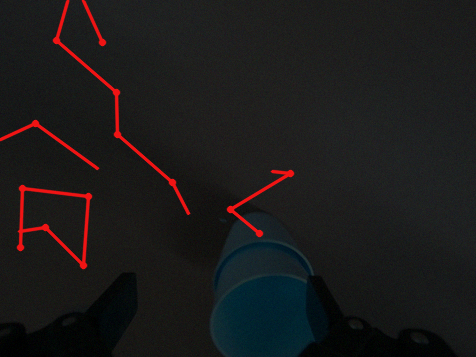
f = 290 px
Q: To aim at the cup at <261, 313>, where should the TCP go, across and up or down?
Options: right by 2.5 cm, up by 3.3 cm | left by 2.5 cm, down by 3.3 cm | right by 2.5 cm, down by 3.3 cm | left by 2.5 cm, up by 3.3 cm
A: right by 2.5 cm, down by 3.3 cm
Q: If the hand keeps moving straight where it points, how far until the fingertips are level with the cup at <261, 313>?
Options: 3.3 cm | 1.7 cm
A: 3.3 cm
